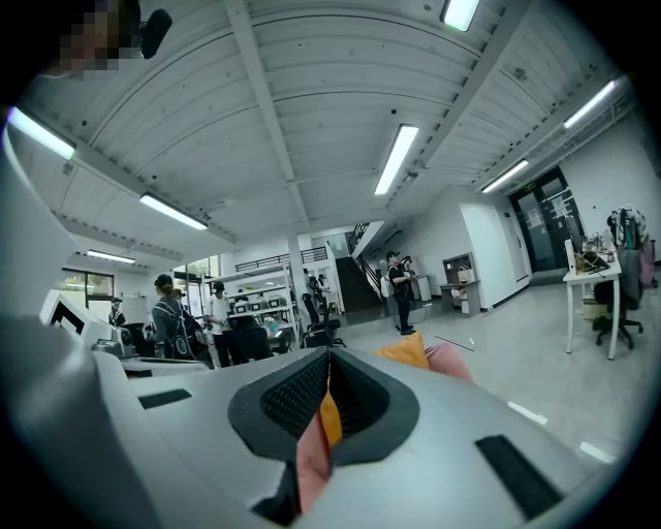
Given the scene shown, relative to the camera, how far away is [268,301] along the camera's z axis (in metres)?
3.030

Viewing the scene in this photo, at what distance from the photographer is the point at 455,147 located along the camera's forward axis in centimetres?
164.6

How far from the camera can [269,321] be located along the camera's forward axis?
238.8cm

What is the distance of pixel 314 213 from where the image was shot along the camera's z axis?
3252mm

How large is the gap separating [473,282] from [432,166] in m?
2.350

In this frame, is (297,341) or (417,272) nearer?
(297,341)

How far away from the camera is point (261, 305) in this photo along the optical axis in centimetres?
294.2

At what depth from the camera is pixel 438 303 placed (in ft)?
11.007

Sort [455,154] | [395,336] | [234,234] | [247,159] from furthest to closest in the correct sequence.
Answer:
[234,234], [395,336], [455,154], [247,159]

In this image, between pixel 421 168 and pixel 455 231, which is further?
pixel 455 231

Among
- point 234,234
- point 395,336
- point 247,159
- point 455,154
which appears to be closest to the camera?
point 247,159

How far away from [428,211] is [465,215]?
1.090 meters

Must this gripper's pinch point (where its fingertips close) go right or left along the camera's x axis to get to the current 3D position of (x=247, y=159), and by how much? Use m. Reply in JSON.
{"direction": "left", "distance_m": 1.012}

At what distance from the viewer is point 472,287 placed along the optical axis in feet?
8.269

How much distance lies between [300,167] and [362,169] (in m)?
0.949

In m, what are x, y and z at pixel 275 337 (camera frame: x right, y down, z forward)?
(-0.758, 0.908, 1.934)

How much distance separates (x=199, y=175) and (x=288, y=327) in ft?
9.103

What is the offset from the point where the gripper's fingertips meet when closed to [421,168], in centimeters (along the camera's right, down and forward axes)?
(136.8, -157.7, 181.5)

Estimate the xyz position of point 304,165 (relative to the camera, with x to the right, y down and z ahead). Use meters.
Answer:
(-0.375, -1.415, 1.876)

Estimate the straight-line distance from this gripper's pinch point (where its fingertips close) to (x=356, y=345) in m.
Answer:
3.140

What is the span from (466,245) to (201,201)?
5.016 m

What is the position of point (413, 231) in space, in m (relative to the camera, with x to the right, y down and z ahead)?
(2.519, -1.164, 4.407)

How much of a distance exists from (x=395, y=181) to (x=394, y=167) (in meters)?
1.068

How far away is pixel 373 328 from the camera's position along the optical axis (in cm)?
333.4

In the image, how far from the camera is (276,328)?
2.549 meters

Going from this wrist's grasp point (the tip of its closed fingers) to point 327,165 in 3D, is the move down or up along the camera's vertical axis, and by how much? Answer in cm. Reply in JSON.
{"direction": "up", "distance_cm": 152.1}

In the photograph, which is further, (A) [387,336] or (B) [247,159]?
(A) [387,336]
